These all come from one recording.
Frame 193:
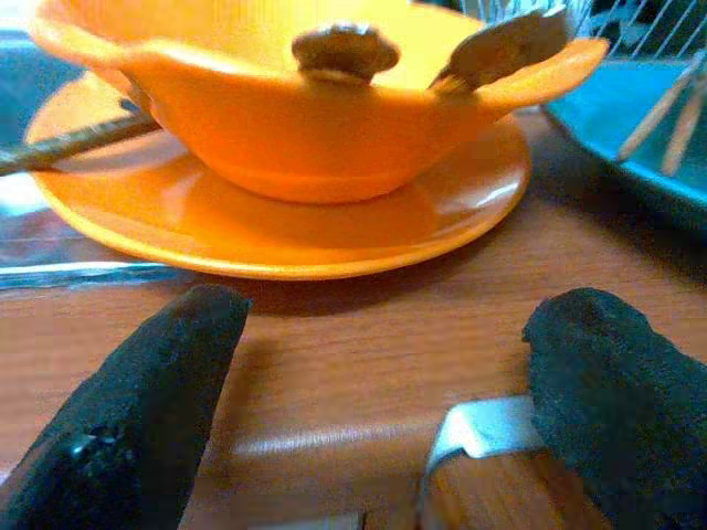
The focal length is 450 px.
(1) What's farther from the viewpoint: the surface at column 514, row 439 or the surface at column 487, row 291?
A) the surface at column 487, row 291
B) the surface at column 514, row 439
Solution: A)
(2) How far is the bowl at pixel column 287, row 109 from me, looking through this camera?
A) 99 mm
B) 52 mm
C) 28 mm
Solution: A)
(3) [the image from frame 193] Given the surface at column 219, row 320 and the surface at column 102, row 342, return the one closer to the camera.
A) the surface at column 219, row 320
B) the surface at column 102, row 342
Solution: A)
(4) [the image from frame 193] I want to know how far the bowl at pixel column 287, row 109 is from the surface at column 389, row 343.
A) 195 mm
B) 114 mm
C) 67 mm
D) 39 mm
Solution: C)
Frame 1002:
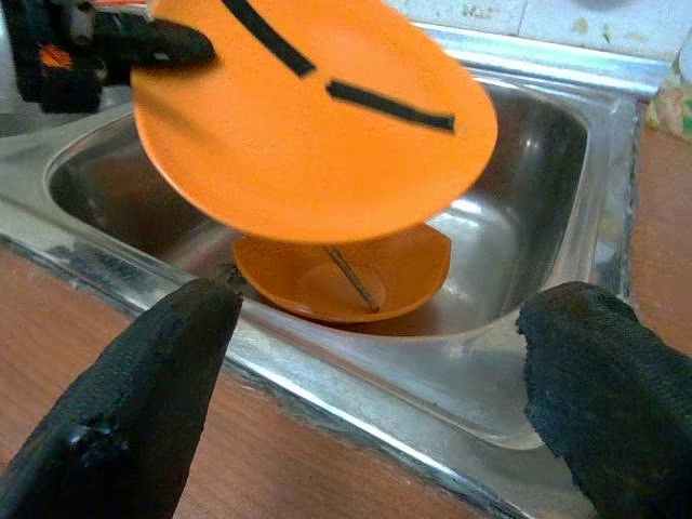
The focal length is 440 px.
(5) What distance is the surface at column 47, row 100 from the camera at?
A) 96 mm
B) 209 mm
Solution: B)
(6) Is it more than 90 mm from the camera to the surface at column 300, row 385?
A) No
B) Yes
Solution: B)
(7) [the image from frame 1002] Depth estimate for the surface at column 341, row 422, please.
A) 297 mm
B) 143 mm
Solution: B)
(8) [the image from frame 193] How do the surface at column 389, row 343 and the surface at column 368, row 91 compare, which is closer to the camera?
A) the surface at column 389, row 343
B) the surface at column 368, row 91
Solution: B)
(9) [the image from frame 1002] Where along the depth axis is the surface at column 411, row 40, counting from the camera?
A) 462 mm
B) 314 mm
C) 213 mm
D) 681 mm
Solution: B)
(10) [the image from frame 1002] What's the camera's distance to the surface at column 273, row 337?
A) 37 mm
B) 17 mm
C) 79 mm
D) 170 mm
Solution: D)
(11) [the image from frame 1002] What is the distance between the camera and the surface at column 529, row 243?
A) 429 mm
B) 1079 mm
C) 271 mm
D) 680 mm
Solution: A)
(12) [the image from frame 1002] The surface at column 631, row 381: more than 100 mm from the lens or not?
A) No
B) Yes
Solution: A)
